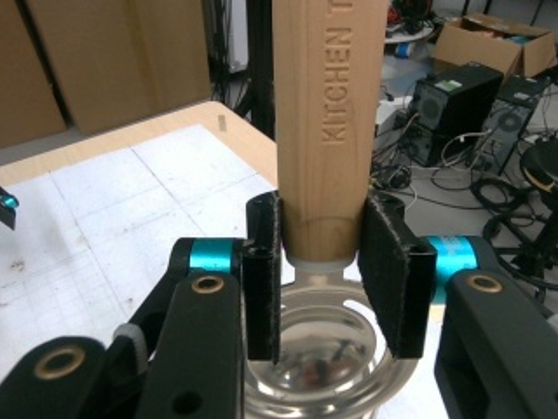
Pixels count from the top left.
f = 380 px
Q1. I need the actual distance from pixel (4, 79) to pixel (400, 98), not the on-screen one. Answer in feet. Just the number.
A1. 6.5

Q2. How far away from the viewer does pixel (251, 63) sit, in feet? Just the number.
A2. 4.7

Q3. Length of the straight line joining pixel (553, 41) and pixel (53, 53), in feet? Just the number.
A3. 9.1

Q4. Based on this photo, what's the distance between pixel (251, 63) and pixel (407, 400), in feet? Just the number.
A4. 4.4

